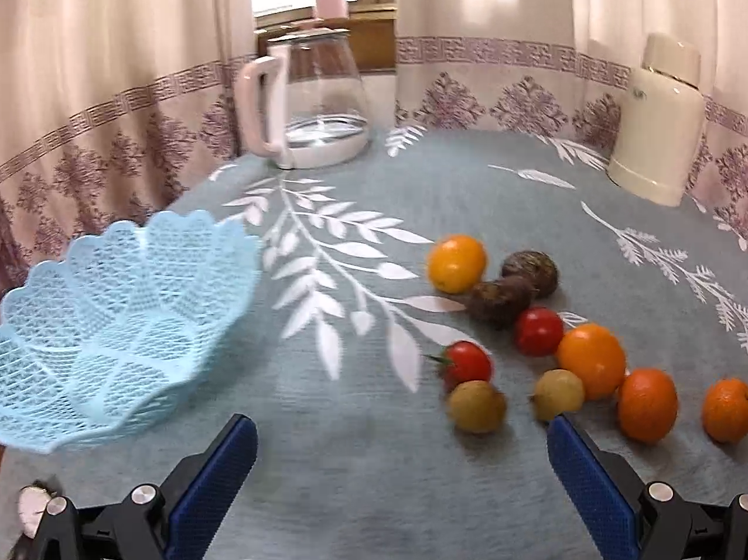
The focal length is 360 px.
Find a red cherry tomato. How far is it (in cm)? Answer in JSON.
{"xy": [538, 327], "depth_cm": 19.2}
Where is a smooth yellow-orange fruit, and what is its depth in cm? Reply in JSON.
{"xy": [649, 404], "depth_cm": 14.1}
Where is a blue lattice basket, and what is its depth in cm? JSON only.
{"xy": [109, 333], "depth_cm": 20.4}
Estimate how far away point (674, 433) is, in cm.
15.3
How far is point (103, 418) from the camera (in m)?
0.152
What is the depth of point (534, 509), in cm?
13.4
